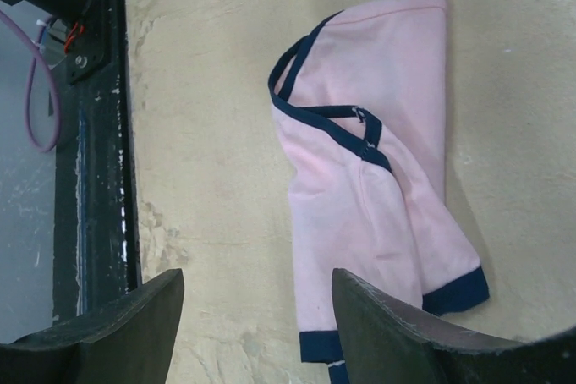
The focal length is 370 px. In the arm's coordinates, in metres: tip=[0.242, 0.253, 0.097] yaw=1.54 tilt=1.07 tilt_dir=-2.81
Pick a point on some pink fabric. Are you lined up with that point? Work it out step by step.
Pink fabric: pixel (376, 227)
Spot straight below the gripper: (324, 274)
Gap right in the image ~ 0.037 m
Gap up in the image ~ 0.021 m
Image right, in the arm's axes = (cos(yaw), sin(yaw)) = (cos(1.54), sin(1.54)) = (0.031, 1.000)
Image up, in the arm's axes = (-sin(yaw), cos(yaw)) = (-1.000, 0.031)
Move = gap right * image right + gap up * image up = 0.037 * (0.031, 1.000) + 0.021 * (-1.000, 0.031) = (-0.020, 0.038) m
New position = tip + move = (0.242, 0.253) + (-0.020, 0.038) = (0.222, 0.291) m
Distance to move = sqrt((-0.020)**2 + 0.038**2) = 0.043 m
Lined up (within 0.02 m)? 0.043 >= 0.02, so no
